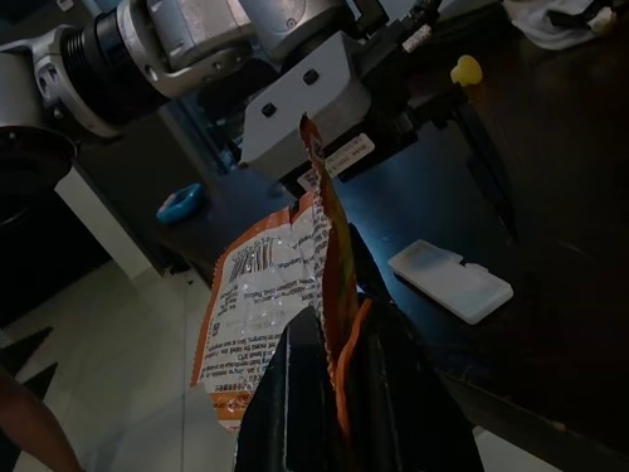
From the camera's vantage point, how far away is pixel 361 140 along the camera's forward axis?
201 mm

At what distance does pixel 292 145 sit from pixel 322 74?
1.08 inches

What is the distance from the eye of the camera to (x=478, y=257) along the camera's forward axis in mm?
291

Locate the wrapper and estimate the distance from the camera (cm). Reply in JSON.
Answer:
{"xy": [273, 293], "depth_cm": 13.7}

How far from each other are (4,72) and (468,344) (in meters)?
0.278

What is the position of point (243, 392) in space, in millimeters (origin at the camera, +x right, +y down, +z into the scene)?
(-18, 39, 127)

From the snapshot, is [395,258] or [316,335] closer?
[316,335]

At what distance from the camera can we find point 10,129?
266 mm

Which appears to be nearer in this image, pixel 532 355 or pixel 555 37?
pixel 532 355

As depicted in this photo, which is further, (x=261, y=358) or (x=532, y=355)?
(x=532, y=355)

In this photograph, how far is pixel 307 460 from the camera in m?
0.068

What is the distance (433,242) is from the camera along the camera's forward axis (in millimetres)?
328

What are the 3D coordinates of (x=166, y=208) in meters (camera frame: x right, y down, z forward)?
(-0.205, -0.038, 0.705)

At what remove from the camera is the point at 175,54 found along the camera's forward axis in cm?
25.5

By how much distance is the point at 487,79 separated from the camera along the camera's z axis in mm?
523

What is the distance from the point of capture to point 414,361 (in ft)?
0.266

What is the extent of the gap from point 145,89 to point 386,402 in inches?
9.68

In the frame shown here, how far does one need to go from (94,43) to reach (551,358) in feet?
0.868
